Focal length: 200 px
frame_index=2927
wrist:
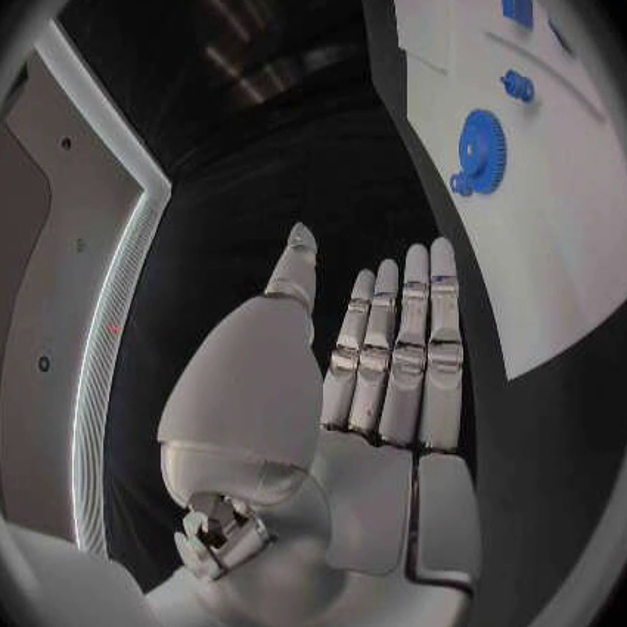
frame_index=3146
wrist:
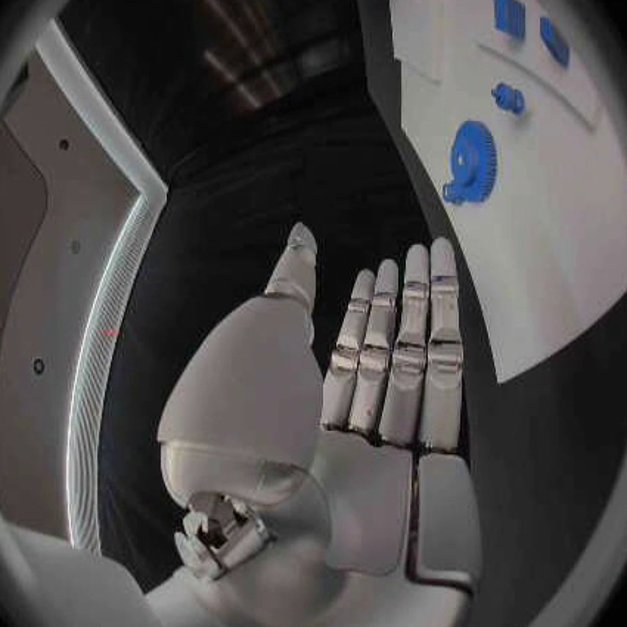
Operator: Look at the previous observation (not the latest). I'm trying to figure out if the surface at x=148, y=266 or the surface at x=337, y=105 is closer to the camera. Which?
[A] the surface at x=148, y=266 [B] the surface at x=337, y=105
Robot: [B] the surface at x=337, y=105
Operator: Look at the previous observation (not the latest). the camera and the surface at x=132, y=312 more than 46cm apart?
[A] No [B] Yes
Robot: [B] Yes
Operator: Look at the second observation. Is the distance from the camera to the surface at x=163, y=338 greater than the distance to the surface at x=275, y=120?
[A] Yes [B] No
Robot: [B] No
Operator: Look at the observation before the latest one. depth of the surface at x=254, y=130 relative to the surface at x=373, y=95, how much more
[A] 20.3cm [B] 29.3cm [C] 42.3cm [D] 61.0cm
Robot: [B] 29.3cm
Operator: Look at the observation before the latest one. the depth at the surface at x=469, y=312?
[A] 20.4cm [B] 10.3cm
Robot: [A] 20.4cm
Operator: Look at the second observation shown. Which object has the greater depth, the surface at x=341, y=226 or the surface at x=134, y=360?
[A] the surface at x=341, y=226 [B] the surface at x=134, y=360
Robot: [B] the surface at x=134, y=360
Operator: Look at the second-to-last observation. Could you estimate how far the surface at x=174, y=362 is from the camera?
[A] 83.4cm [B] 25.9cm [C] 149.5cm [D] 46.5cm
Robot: [A] 83.4cm
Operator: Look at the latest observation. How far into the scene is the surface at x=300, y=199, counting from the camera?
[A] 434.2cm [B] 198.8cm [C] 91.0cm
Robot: [C] 91.0cm
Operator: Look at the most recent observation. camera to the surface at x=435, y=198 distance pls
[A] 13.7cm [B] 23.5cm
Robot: [B] 23.5cm
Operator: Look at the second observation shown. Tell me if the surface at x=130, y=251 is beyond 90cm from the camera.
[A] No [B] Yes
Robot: [B] Yes
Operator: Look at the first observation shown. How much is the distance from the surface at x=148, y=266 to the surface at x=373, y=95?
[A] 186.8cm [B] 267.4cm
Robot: [A] 186.8cm
